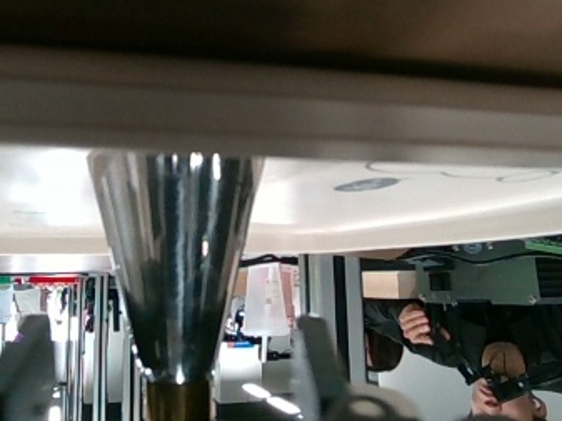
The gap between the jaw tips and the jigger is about 5.5cm.
